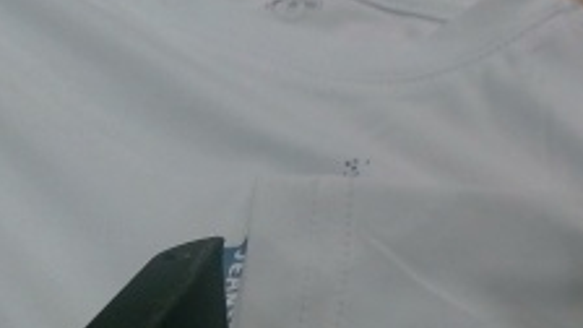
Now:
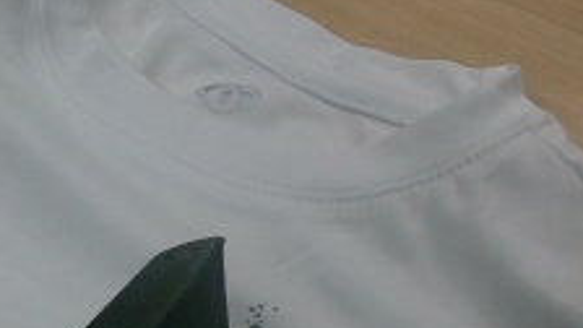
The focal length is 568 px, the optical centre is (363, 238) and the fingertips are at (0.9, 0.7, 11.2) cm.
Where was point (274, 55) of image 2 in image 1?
out of view
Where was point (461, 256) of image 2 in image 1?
[517, 114]
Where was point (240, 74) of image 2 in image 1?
out of view
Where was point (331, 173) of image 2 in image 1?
[394, 61]
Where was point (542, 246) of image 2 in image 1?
out of view
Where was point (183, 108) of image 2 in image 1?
[256, 18]
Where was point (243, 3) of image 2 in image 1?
out of view
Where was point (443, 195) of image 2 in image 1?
[495, 68]
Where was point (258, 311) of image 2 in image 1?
[354, 164]
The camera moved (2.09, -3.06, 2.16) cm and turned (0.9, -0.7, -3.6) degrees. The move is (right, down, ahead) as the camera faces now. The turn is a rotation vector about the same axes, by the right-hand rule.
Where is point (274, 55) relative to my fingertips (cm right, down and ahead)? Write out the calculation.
Match in image 1: out of view, so can't triangulate
Depth by eye ≈ 15.7 cm
Right of the camera = (x − centre x) × depth ÷ focal length = (274 − 363) × 15.7 ÷ 568 = -2.5 cm
Down from the camera = (y − centre y) × depth ÷ focal length = (55 − 238) × 15.7 ÷ 568 = -5.1 cm
From the fingertips = (right, down, depth) − fingertips = (-2.5, -5.1, 15.7) − (0.9, 0.7, 11.2) = (-3.4, -5.8, 4.5) cm
If I closed now, would that point be between the fingertips? no
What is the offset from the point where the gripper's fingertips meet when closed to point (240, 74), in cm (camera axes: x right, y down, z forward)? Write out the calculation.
Match in image 1: out of view, so can't triangulate
Depth by eye ≈ 15.3 cm
Right of the camera = (x − centre x) × depth ÷ focal length = (240 − 363) × 15.3 ÷ 568 = -3.3 cm
Down from the camera = (y − centre y) × depth ÷ focal length = (74 − 238) × 15.3 ÷ 568 = -4.4 cm
From the fingertips = (right, down, depth) − fingertips = (-3.3, -4.4, 15.3) − (0.9, 0.7, 11.2) = (-4.2, -5.1, 4.1) cm
If I closed now, would that point be between the fingertips? no
